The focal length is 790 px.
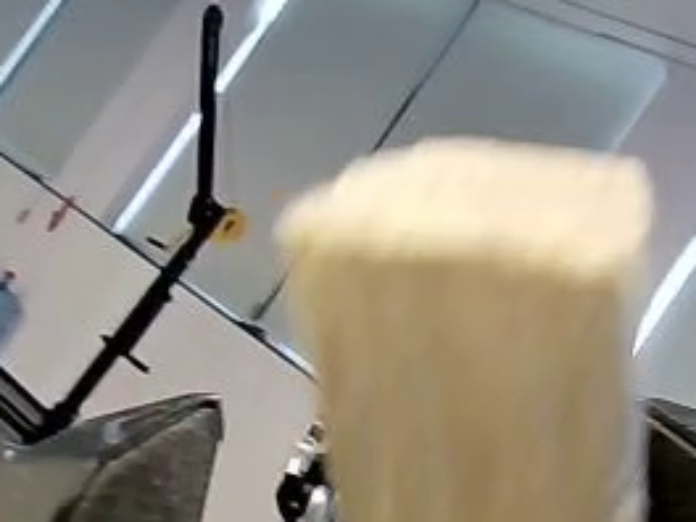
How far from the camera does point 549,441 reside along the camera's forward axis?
0.066 metres

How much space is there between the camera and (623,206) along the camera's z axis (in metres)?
0.075

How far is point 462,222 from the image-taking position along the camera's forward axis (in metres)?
0.071

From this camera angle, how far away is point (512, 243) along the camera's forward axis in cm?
6.7

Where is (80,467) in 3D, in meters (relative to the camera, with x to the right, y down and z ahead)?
(-0.024, 0.019, 0.074)

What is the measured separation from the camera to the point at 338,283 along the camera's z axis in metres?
0.073

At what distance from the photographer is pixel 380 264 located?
7.1 cm

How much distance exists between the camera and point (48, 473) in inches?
2.89

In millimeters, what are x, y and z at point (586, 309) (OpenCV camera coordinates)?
(20, 4, 65)

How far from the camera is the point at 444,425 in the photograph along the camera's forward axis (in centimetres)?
7.0

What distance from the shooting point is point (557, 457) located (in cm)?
6.6
